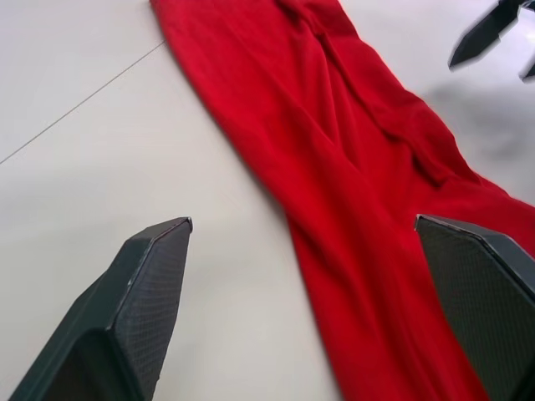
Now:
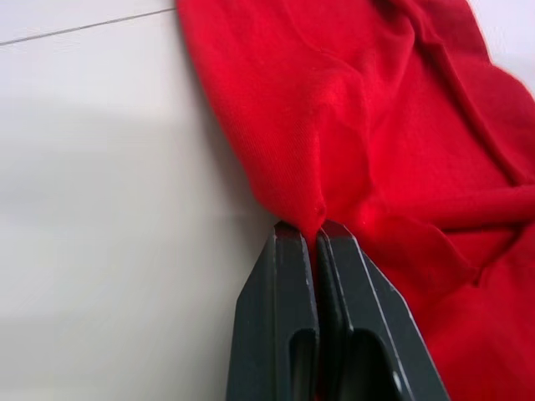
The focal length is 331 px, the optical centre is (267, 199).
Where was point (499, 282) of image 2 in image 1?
[348, 199]
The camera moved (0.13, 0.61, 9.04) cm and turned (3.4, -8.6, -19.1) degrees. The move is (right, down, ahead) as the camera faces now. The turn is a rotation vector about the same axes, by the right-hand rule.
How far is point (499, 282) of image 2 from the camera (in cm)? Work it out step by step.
Match in image 1: (348, 199)
Lens distortion: small
Without the rotation = (348, 199) rotated by (-3.4, 8.6, 19.1) degrees = (394, 255)
Disparity in x = 394 - 499 = -105 px
Pixels from centre = 394 - 267 = 127 px
Depth = (focal length × move right - pixels from centre × move ahead) / disparity = (331 × 0.13 - 127 × 9.04) / (-105) = (43.03 - 1148.08) / (-105) = -1105.05 / (-105) = 10.5 cm
